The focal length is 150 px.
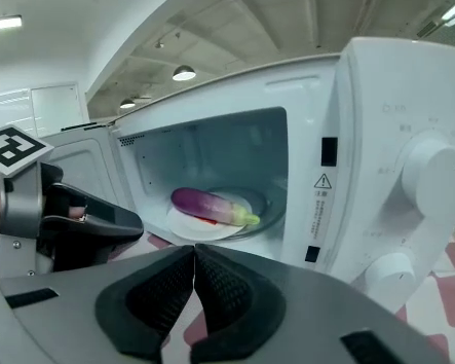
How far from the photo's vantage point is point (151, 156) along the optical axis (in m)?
0.34

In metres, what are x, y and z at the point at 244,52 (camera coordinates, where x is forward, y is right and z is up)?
(4.400, 0.782, 4.405)

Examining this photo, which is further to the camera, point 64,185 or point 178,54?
point 178,54

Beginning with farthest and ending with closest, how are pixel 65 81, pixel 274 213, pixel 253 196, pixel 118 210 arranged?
pixel 65 81
pixel 253 196
pixel 274 213
pixel 118 210

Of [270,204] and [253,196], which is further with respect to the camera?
[253,196]

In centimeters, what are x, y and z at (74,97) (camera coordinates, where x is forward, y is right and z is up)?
(184.5, -292.5, 163.9)

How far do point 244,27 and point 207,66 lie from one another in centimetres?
213.7

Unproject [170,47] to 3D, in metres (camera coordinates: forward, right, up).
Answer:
(3.191, -1.420, 3.718)

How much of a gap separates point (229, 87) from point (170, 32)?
4349 millimetres

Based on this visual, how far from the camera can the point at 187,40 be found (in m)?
3.10

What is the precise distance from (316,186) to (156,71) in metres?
5.99

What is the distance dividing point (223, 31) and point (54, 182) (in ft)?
16.58

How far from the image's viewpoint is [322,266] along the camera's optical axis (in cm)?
14.4

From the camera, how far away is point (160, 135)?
34.8cm

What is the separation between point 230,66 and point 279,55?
179.4 cm

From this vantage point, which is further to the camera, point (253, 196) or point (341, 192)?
point (253, 196)

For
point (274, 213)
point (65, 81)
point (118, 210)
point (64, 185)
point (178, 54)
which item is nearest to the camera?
point (64, 185)

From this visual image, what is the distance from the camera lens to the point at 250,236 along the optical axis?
0.796 feet

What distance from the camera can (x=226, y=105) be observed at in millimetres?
136

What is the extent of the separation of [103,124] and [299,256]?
363 mm

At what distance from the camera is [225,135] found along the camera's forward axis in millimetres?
430

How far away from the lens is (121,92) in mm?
4253

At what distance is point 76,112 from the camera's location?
196.4cm
